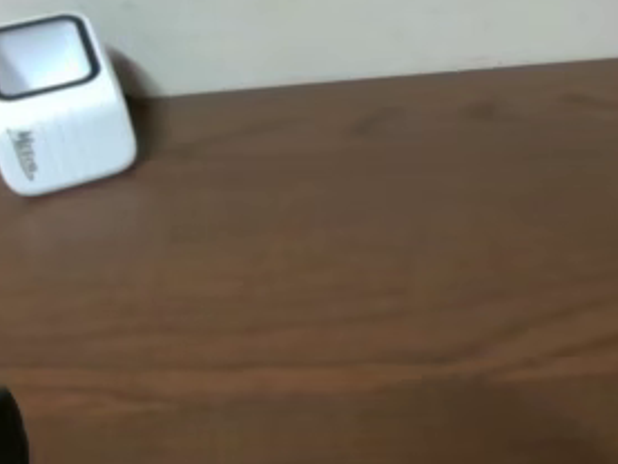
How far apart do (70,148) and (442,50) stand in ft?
0.982

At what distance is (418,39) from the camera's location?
58.1 centimetres

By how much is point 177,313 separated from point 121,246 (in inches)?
3.15

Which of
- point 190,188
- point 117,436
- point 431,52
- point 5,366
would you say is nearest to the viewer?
point 117,436

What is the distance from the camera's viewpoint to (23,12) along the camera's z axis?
1.927 feet

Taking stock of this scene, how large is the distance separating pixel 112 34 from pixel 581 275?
41.9 cm

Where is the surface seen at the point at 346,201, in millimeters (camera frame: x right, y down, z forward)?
(24, -19, 447)

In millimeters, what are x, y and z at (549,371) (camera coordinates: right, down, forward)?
(105, 61, 311)

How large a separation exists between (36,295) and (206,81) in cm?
26.7

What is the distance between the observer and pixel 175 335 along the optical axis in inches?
14.44

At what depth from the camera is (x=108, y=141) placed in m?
0.493

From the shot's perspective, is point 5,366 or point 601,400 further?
point 5,366

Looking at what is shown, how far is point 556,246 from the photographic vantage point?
0.383 meters

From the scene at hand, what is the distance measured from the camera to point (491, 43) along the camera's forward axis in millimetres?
579

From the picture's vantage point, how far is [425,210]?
426 mm

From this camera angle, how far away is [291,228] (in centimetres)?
43.0

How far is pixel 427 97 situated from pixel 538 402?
1.026 ft

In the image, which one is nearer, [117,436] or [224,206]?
[117,436]

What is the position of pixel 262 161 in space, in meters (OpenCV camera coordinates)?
(-0.031, -0.049, 0.503)

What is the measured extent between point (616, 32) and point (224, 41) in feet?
1.063

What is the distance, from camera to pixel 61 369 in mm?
359

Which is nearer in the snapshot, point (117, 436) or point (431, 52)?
point (117, 436)

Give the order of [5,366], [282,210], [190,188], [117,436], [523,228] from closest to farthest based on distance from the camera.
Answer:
[117,436] < [5,366] < [523,228] < [282,210] < [190,188]
